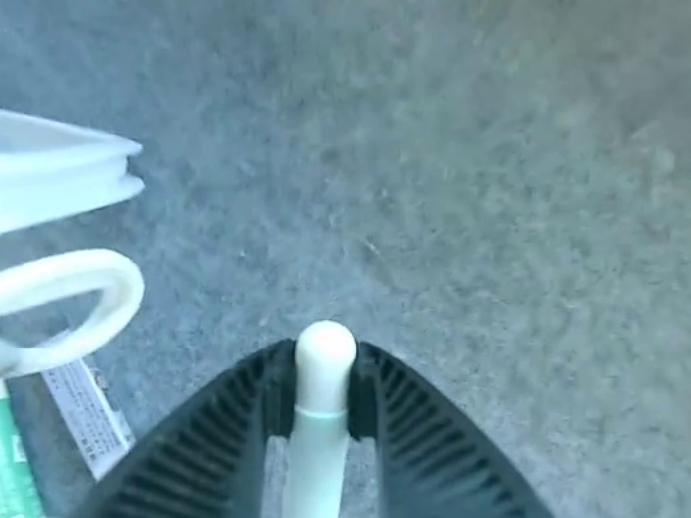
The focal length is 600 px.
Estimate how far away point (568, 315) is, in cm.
26.6
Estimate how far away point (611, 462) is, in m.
0.256
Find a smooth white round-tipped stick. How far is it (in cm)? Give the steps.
Pixel: (326, 347)
Edge pixels: (289, 439), (348, 444)
Span in pixels = √((348 − 289)² + (444 − 439)²) = 59 px
Real span ≈ 1.2 cm
Depth = focal length × real span / span in pixels = 600 × 1.2 / 59 = 12.2 cm
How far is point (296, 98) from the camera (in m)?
0.272
